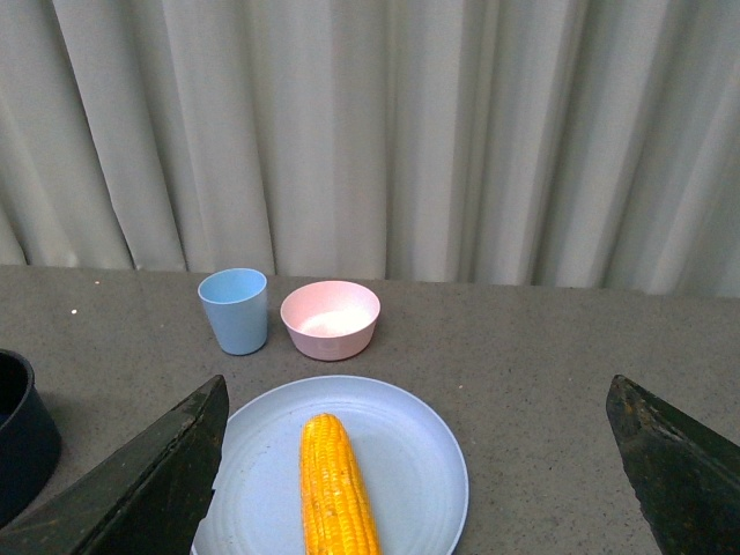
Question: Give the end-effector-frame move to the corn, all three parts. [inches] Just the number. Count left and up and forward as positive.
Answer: +1.2, -9.2, +4.8

